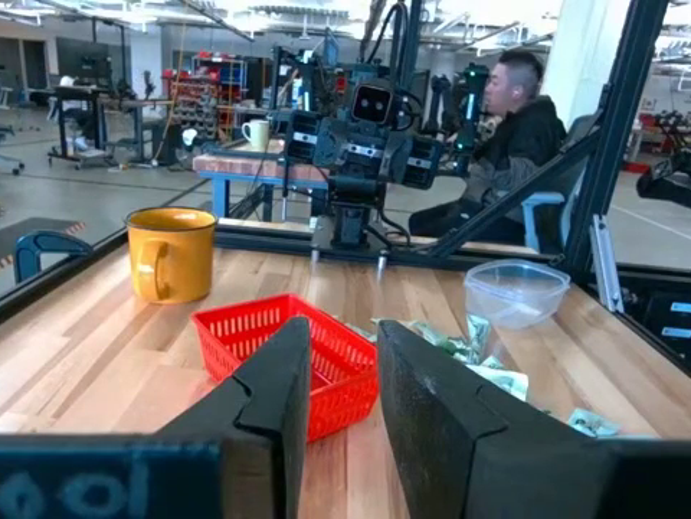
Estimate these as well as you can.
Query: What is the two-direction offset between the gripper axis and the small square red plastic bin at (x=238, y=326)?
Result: It's 7.7 centimeters left and 15.2 centimeters down in the gripper's frame.
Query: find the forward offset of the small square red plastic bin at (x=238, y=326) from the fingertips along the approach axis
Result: Approx. 30.1 centimeters.
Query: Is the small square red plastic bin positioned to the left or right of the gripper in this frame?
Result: Left, as far as I can tell.
